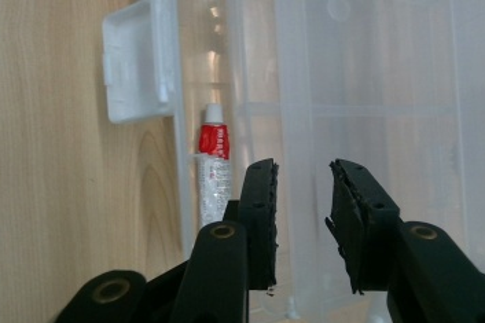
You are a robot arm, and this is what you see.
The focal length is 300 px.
Operator: 0.01 m: is the red-and-white label near (215, 146) wider than that?
Robot: yes
Operator: Range to the translucent plastic storage box near (412, 87) (metres)?
Robot: 0.291 m
Operator: How far does the red-and-white label near (215, 146) lie from the point of view of this shot (metres)?
Robot: 0.246 m
